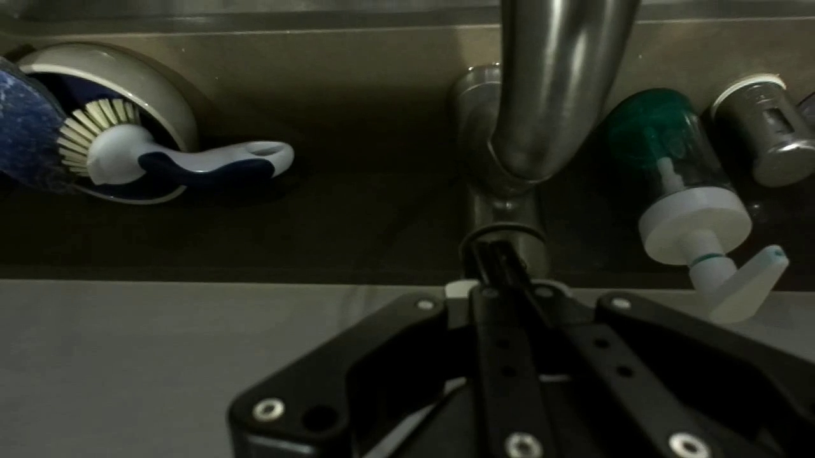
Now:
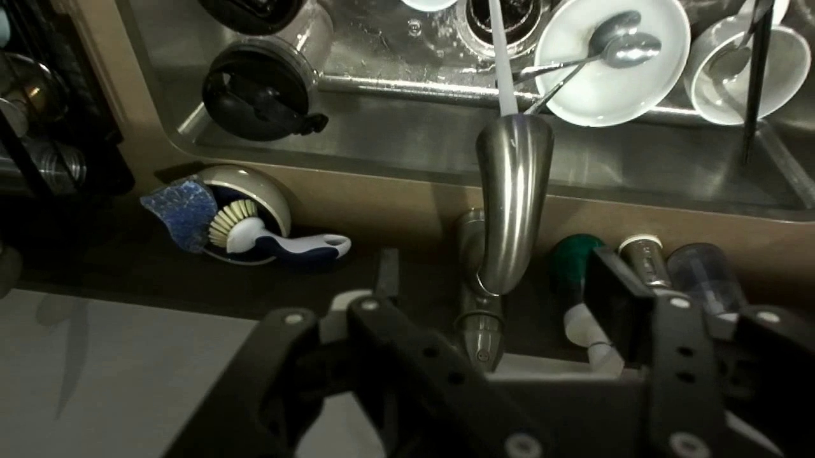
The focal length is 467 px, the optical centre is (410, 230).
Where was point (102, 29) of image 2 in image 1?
out of view
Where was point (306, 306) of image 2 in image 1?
[243, 254]
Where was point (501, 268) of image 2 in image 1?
[547, 96]
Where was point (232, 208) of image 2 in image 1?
[88, 112]
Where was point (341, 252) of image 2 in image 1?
[279, 166]
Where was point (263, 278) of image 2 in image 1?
[178, 220]
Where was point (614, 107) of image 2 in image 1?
out of view
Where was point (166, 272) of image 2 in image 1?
[40, 228]
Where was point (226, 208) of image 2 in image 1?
[79, 114]
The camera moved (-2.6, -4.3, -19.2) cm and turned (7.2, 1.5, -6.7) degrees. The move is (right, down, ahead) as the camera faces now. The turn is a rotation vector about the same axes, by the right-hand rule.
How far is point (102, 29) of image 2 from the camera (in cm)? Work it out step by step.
In image 1: out of view, so can't triangulate
Depth by eye ≈ 44.3 cm
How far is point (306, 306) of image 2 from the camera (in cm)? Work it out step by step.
In image 1: (243, 254)
Lens distortion: small
Without the rotation = (243, 254) rotated by (-7.2, -1.5, 6.7) degrees = (222, 293)
Parallax in x = 222 - 306 = -84 px
Pixels from centre = 222 - 410 = -188 px
Depth = (focal length · move right - pixels from centre · move ahead) / parallax = (467 · (-2.6) - (-188) · (-19.2)) / (-84) = (-1214.2 - 3609.6) / (-84) = -4823.8 / (-84) = 57.4 cm
